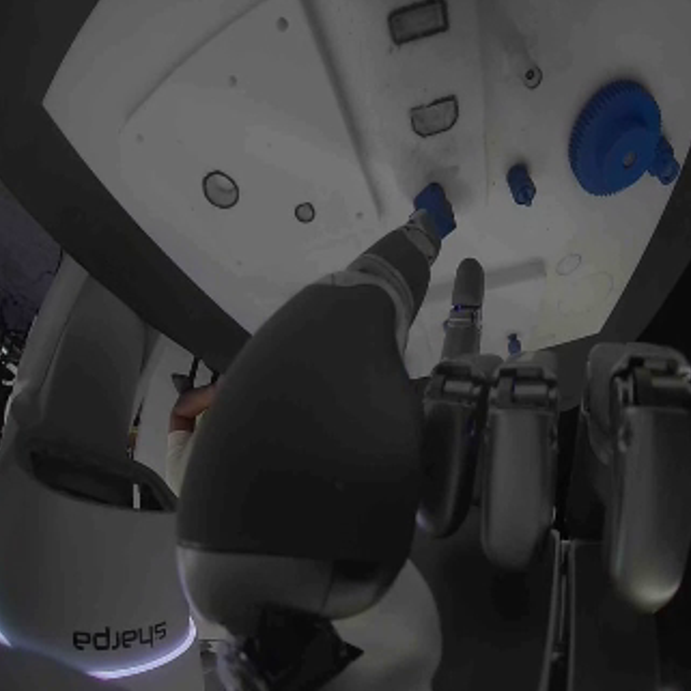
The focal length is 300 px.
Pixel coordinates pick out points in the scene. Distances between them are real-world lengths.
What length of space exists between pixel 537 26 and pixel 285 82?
11.6cm

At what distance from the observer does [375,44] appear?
0.305 feet

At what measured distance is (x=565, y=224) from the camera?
15.6 centimetres

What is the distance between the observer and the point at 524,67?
8.4 centimetres

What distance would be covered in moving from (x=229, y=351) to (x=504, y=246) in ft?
0.954

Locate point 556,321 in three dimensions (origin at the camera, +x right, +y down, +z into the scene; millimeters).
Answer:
(217, -18, 245)

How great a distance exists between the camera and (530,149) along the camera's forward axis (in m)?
0.123

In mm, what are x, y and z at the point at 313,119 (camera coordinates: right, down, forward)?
(-19, -84, 121)

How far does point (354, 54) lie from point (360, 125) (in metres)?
0.030

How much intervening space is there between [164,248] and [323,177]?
5.42 inches

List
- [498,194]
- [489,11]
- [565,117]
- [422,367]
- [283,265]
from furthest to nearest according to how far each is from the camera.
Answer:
[422,367]
[283,265]
[498,194]
[565,117]
[489,11]

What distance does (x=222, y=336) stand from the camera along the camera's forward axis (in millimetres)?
296

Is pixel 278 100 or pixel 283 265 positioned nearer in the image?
pixel 278 100

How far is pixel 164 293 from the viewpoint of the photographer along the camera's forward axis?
24.3 centimetres

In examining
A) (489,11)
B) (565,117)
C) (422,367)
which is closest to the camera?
(489,11)

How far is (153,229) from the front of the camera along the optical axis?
7.18 inches

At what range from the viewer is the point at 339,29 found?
0.313 ft

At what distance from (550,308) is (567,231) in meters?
0.088

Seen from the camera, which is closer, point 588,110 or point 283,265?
point 588,110

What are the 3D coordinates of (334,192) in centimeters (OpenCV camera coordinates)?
(-0.8, -6.7, 15.3)

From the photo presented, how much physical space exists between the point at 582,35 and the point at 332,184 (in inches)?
5.67

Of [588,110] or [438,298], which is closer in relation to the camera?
[588,110]

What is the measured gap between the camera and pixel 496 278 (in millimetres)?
198
